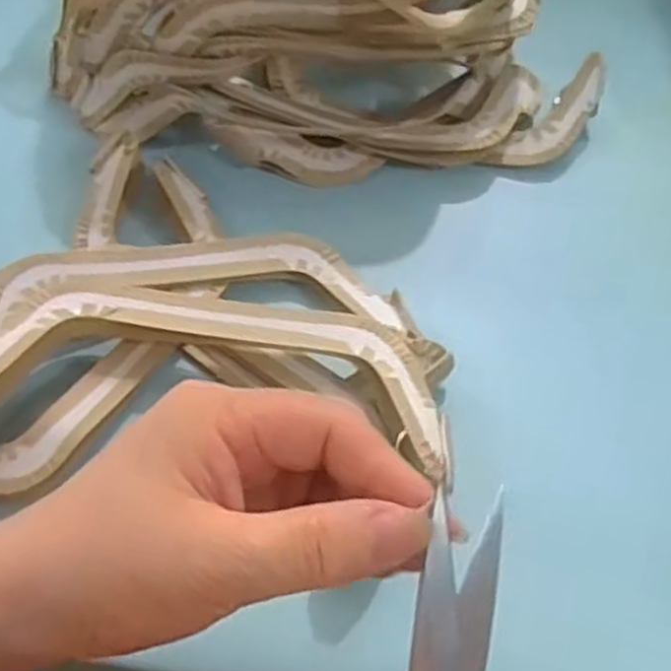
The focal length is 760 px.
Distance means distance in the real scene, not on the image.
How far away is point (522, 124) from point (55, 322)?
0.332 m

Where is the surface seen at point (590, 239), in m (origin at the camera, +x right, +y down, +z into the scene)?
(0.151, -0.058, 0.504)

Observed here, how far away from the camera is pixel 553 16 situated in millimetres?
622

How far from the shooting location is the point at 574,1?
632mm

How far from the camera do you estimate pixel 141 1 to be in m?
0.425

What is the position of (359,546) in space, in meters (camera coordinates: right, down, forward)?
(0.005, 0.053, 0.194)

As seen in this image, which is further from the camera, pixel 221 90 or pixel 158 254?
pixel 221 90

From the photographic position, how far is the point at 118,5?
0.427 meters

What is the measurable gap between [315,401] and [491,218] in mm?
328

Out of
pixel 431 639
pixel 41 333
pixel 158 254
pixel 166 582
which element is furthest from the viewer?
pixel 158 254

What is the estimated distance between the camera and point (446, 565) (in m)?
0.205

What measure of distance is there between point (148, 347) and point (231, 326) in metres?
0.051

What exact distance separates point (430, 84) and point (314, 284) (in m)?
0.199

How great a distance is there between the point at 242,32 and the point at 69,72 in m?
0.134

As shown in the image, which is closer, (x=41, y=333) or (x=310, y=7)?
(x=41, y=333)

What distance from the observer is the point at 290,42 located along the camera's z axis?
0.465 meters

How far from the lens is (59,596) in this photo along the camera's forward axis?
0.580ft

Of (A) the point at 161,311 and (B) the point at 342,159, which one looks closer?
(A) the point at 161,311

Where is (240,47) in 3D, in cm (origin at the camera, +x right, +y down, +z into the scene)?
(-5.9, -17.1, 45.4)

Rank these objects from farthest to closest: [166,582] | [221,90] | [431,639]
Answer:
[221,90] > [431,639] > [166,582]

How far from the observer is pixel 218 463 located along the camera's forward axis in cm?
19.5

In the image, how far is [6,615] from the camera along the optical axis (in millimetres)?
180

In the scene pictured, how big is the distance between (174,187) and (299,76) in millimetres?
134
